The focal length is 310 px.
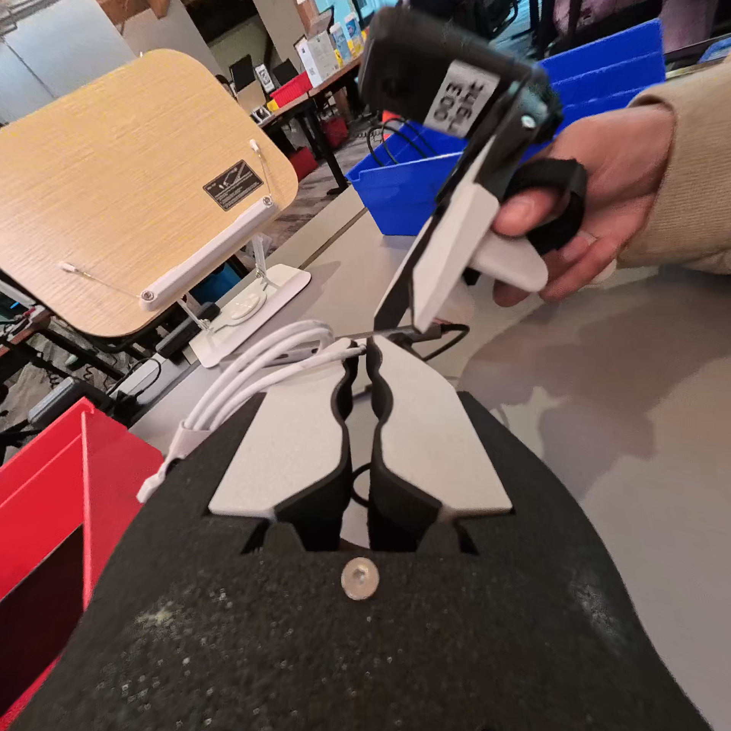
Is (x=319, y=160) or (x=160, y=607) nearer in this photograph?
(x=160, y=607)

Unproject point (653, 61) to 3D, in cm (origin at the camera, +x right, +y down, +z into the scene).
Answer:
(29.2, -30.8, 31.1)

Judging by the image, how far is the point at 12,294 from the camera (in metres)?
4.051

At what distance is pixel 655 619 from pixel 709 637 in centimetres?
1.6

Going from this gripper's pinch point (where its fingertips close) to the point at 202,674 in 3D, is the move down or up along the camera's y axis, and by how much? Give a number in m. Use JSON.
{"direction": "down", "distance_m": 0.050}

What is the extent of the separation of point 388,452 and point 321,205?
3.382 metres

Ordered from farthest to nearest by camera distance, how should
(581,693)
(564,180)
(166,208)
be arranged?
(166,208) > (564,180) > (581,693)

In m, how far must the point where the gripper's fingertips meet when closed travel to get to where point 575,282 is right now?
0.142

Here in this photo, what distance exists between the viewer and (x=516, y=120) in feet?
0.430

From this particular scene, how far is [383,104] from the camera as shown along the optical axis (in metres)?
0.192

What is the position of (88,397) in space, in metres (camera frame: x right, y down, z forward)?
(-0.399, 0.046, 0.443)

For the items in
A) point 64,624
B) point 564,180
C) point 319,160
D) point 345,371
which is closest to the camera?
point 345,371

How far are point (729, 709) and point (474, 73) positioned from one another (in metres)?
0.308

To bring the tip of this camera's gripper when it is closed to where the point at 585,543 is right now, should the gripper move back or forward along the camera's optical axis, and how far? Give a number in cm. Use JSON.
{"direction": "back", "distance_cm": 8.6}

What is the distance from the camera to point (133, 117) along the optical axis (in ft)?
1.219

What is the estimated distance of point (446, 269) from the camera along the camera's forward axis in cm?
12.5

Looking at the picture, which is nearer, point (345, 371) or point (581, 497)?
point (345, 371)

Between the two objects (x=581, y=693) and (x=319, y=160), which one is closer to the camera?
(x=581, y=693)

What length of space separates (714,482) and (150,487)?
0.256m

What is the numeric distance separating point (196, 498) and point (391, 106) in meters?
0.234

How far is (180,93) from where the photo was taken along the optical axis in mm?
391

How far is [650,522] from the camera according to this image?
0.156 metres

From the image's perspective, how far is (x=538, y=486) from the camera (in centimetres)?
6.8

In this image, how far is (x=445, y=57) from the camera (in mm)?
166

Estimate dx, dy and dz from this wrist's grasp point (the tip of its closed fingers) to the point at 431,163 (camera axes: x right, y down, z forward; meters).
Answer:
(0.072, -0.206, 0.186)

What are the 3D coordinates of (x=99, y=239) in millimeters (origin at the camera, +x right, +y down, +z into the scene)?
(-307, -146, 354)

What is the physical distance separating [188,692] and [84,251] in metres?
0.462
